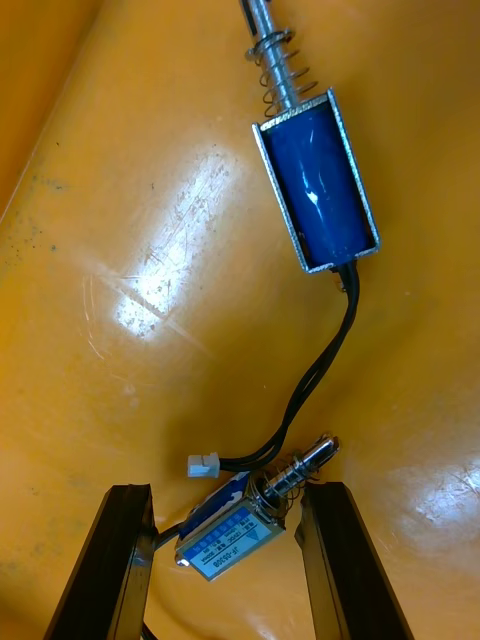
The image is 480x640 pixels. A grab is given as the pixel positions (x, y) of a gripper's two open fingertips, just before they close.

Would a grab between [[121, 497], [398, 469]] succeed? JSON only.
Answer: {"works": false, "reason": "slips"}

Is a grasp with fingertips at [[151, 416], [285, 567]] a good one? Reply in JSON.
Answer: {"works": true}

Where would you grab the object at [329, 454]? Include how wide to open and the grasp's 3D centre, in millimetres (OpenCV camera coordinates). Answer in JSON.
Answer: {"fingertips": [[180, 420], [293, 541]], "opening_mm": 49, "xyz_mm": [2, 48, 109]}

